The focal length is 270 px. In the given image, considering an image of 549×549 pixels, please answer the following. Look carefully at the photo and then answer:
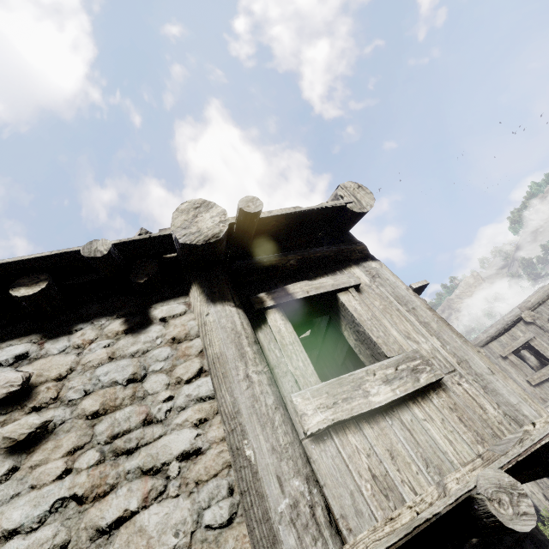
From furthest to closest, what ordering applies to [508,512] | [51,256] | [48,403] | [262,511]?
[51,256] > [48,403] > [508,512] > [262,511]

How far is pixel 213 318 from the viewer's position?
2605mm

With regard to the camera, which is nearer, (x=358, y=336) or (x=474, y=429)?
(x=474, y=429)

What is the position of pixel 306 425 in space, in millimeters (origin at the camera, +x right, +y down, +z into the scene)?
(246, 1152, 2100)

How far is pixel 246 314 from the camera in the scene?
295cm

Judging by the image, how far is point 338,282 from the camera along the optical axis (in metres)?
3.34

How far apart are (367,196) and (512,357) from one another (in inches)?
446

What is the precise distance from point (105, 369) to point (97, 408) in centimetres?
34

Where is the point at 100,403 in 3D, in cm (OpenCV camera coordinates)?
(-134, 100, 212)

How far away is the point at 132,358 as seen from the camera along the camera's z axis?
2422 mm

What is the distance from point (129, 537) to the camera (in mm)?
1546

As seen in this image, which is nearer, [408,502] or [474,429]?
[408,502]

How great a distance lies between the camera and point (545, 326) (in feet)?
33.2

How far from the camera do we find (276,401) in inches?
83.0

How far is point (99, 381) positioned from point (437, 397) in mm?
2884

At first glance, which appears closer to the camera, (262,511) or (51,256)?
(262,511)

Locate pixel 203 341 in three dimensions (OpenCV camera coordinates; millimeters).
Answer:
(-654, 622, 2537)

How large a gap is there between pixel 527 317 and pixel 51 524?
14.1 metres

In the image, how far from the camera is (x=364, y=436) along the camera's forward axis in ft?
7.02

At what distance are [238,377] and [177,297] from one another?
1.26 meters

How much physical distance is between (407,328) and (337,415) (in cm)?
135

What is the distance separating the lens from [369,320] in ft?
9.82

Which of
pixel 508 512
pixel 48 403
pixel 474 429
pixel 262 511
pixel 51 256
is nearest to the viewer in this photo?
pixel 262 511
